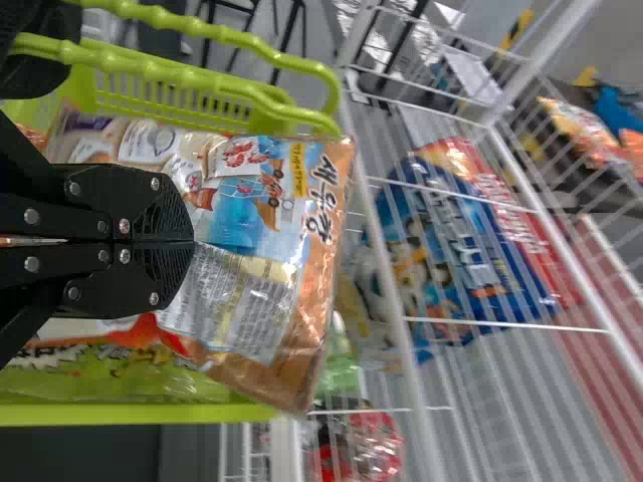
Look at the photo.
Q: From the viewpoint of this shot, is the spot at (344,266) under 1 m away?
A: yep
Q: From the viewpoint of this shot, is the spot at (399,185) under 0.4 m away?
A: nope
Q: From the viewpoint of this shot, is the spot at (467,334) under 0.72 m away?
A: yep
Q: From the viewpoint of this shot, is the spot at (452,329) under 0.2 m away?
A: nope
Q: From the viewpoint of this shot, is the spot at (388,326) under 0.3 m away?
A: nope
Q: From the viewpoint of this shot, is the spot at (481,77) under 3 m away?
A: yep
